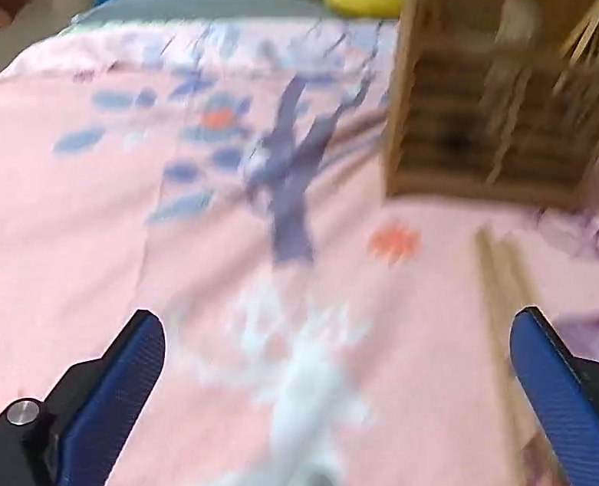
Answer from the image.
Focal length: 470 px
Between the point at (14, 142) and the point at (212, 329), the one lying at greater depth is the point at (14, 142).
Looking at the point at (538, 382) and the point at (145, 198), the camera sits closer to the point at (538, 382).
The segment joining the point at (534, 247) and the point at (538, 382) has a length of 8.0 in.
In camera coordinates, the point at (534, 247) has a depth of 10.8 in.
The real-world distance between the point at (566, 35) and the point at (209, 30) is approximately 14.6 in.
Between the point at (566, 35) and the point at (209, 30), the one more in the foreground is the point at (566, 35).
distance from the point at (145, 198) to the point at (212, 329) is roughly 4.2 in
